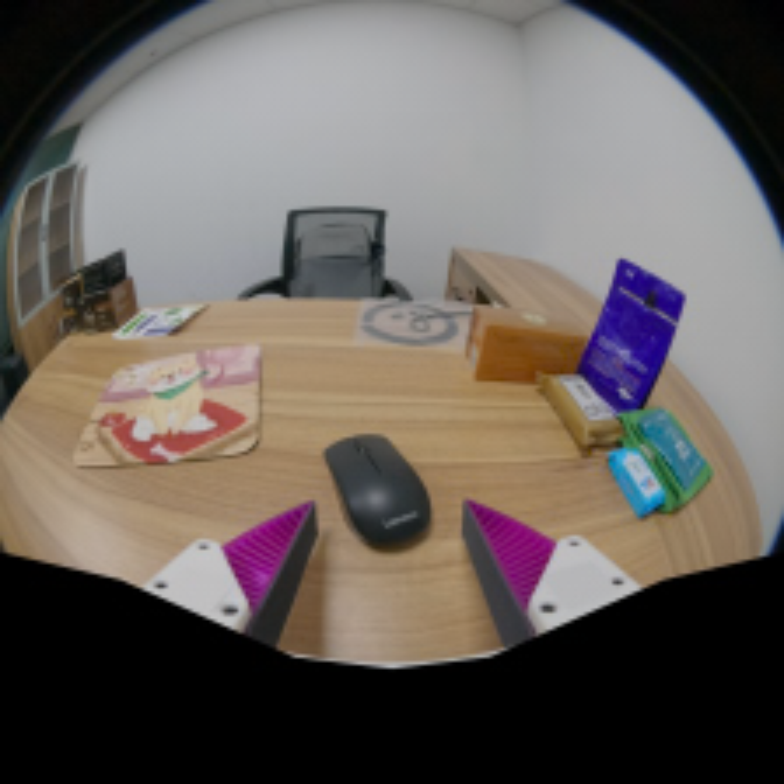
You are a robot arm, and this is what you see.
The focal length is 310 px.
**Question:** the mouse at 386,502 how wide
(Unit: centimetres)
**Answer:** 5.2 cm

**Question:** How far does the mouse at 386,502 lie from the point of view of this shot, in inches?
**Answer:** 7.6 in

